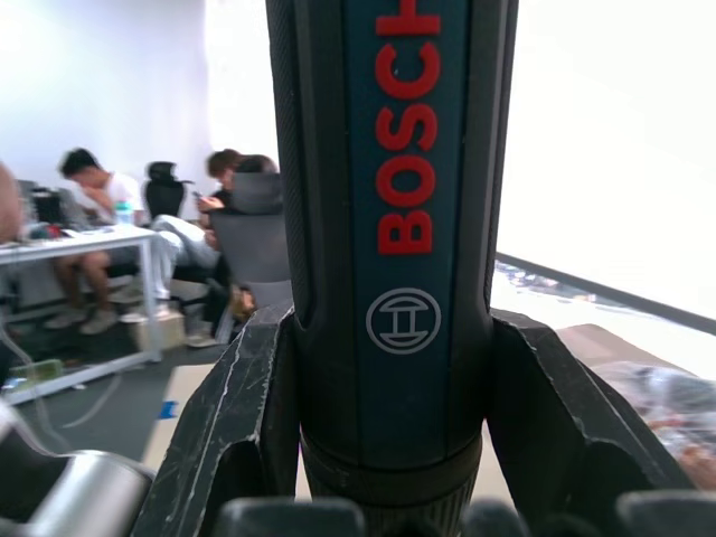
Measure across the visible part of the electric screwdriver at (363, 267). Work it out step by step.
Actual size: about 3.2 cm
Edges: (291, 267), (491, 267)
Size in pixels = 491 - 291 = 200 px
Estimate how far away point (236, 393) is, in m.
0.062
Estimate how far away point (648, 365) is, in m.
0.624
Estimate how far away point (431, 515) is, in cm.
8.3
